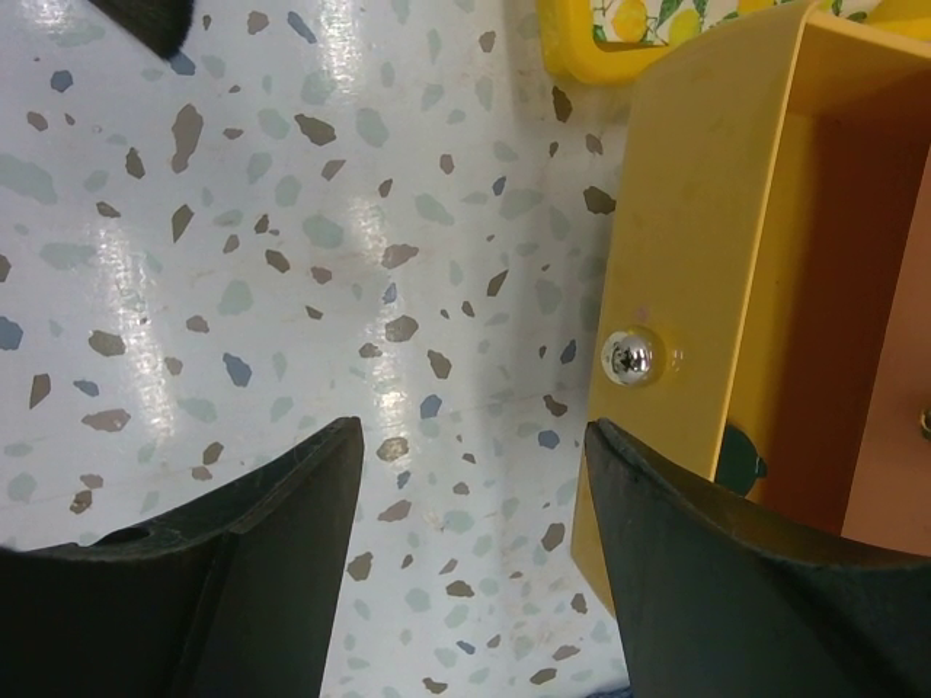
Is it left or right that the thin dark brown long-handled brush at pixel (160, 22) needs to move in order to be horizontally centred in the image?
Right
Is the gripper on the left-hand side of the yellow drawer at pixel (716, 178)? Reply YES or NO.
YES
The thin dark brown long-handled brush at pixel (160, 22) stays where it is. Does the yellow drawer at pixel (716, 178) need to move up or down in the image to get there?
Up
